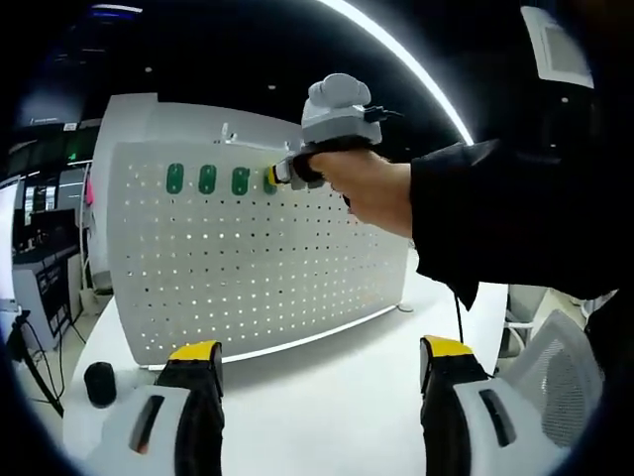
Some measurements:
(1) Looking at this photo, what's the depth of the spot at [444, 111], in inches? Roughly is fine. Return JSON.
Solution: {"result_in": 96}
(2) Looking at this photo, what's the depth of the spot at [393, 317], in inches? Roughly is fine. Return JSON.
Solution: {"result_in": 21}
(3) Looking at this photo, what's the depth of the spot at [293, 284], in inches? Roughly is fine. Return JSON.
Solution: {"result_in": 15}
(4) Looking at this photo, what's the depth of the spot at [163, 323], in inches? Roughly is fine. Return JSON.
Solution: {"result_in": 10}
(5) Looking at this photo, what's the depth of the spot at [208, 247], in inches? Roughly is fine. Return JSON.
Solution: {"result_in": 11}
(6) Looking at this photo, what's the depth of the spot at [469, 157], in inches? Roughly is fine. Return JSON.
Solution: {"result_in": 5}
